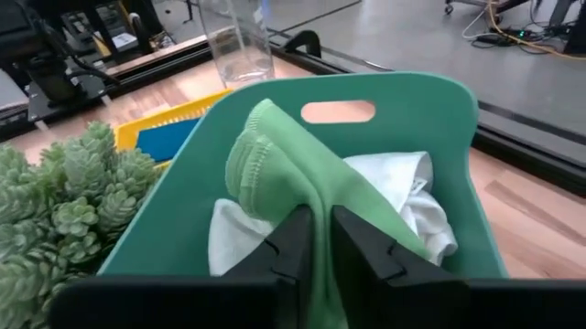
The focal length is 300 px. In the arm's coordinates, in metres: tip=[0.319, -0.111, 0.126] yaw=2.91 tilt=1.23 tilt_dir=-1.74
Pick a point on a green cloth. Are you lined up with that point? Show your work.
Green cloth: pixel (286, 172)
Spot straight below the gripper: (322, 217)
Offset right in the picture ≈ -0.010 m
Offset up in the picture ≈ 0.005 m
Picture right, in the arm's axes = (cos(yaw), sin(yaw)) = (cos(2.91), sin(2.91)) = (-0.973, 0.230)
Picture up, in the arm's axes = (-sin(yaw), cos(yaw)) = (-0.230, -0.973)
Move = offset right × picture right + offset up × picture up = -0.010 × (-0.973, 0.230) + 0.005 × (-0.230, -0.973) = (0.009, -0.007) m
Target = tip + move = (0.319, -0.111) + (0.009, -0.007) = (0.328, -0.118) m
Length of the move = √(0.009² + (-0.007)²) = 0.011 m
Lined up (within 0.02 m)? 0.011 < 0.02, so yes
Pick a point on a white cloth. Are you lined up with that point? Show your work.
White cloth: pixel (397, 173)
Spot straight below the gripper: (322, 217)
Offset right in the picture ≈ 0.051 m
Offset up in the picture ≈ 0.078 m
Picture right, in the arm's axes = (cos(yaw), sin(yaw)) = (cos(2.91), sin(2.91)) = (-0.973, 0.230)
Picture up, in the arm's axes = (-sin(yaw), cos(yaw)) = (-0.230, -0.973)
Move = offset right × picture right + offset up × picture up = 0.051 × (-0.973, 0.230) + 0.078 × (-0.230, -0.973) = (-0.068, -0.064) m
Target = tip + move = (0.319, -0.111) + (-0.068, -0.064) = (0.251, -0.175) m
Length of the move = √((-0.068)² + (-0.064)²) = 0.093 m
Lined up (within 0.02 m)? 0.093 ≥ 0.02, so no
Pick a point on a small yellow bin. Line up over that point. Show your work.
Small yellow bin: pixel (192, 110)
Spot straight below the gripper: (322, 217)
Offset right in the picture ≈ -0.154 m
Offset up in the picture ≈ 0.260 m
Picture right, in the arm's axes = (cos(yaw), sin(yaw)) = (cos(2.91), sin(2.91)) = (-0.973, 0.230)
Picture up, in the arm's axes = (-sin(yaw), cos(yaw)) = (-0.230, -0.973)
Move = offset right × picture right + offset up × picture up = -0.154 × (-0.973, 0.230) + 0.260 × (-0.230, -0.973) = (0.090, -0.288) m
Target = tip + move = (0.319, -0.111) + (0.090, -0.288) = (0.409, -0.399) m
Length of the move = √(0.090² + (-0.288)²) = 0.302 m
Lined up to begin with (within 0.02 m)? 0.302 ≥ 0.02, so no
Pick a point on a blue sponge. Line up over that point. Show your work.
Blue sponge: pixel (161, 140)
Spot straight below the gripper: (322, 217)
Offset right in the picture ≈ -0.170 m
Offset up in the picture ≈ 0.195 m
Picture right, in the arm's axes = (cos(yaw), sin(yaw)) = (cos(2.91), sin(2.91)) = (-0.973, 0.230)
Picture up, in the arm's axes = (-sin(yaw), cos(yaw)) = (-0.230, -0.973)
Move = offset right × picture right + offset up × picture up = -0.170 × (-0.973, 0.230) + 0.195 × (-0.230, -0.973) = (0.121, -0.229) m
Target = tip + move = (0.319, -0.111) + (0.121, -0.229) = (0.440, -0.340) m
Length of the move = √(0.121² + (-0.229)²) = 0.259 m
Lined up to begin with (within 0.02 m)? 0.259 ≥ 0.02, so no
